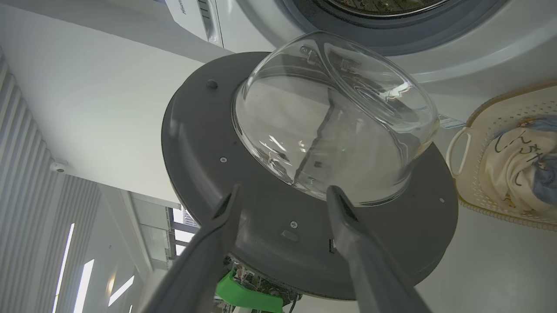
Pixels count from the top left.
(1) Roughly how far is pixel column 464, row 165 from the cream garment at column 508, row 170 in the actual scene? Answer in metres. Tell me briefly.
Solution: Around 0.068 metres, point to point.
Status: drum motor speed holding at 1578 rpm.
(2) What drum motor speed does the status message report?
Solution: The reported drum motor speed is 1578 rpm.
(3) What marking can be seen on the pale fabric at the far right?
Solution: It has dark, squiggly lines on it.
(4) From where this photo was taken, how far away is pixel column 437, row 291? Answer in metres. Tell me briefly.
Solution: Close to 0.511 metres.
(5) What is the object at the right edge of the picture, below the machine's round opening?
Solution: A laundry basket with fabric in it
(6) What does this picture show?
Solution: A gripper's two fingers point towards an open washing machine door with a clear bulging window, with part of a laundry basket to the right.
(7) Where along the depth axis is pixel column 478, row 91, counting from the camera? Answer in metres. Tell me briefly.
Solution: It's roughly 0.423 metres from the lens.
